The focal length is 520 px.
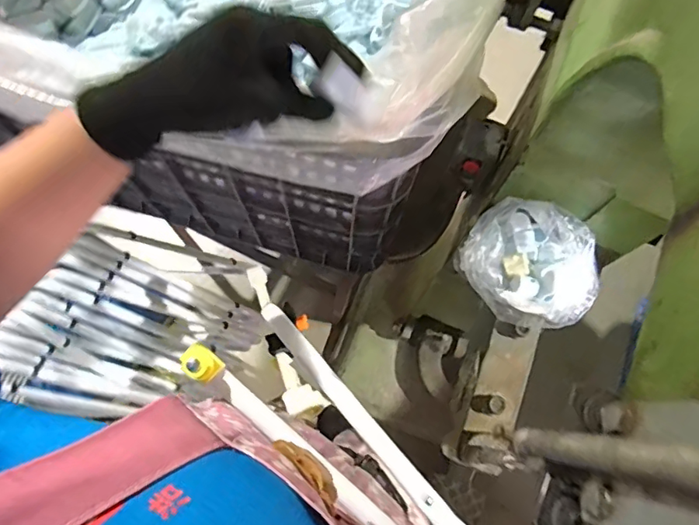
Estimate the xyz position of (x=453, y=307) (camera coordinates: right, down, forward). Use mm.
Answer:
(238, 102, 1184)

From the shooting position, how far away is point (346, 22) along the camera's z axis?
655 mm

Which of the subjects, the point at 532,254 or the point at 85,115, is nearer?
the point at 85,115

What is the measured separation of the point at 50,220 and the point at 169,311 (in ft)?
1.91

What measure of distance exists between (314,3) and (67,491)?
0.62 meters

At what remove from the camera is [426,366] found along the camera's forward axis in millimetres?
1253

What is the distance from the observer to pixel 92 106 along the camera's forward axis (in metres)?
0.29

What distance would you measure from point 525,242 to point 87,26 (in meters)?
0.61

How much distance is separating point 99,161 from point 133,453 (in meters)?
0.18

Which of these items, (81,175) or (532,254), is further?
(532,254)

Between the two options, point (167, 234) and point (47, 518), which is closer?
point (47, 518)

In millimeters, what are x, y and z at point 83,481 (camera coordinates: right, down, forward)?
(-100, 82, 194)

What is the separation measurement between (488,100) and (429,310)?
0.51 metres

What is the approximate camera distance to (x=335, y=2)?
65.7 cm

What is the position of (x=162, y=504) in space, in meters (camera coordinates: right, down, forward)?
(-0.071, 0.092, 0.197)

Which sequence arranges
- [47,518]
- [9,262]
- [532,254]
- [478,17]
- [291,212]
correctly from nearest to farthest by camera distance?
[47,518] → [9,262] → [478,17] → [532,254] → [291,212]

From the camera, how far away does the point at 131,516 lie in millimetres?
192

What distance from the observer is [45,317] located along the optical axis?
0.76 metres

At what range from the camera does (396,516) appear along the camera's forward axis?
396mm

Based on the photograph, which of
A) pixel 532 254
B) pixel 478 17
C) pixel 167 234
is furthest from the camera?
pixel 167 234

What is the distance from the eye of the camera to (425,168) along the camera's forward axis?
75.0 cm

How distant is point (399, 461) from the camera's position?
0.39 meters

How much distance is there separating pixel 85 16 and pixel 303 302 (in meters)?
1.00
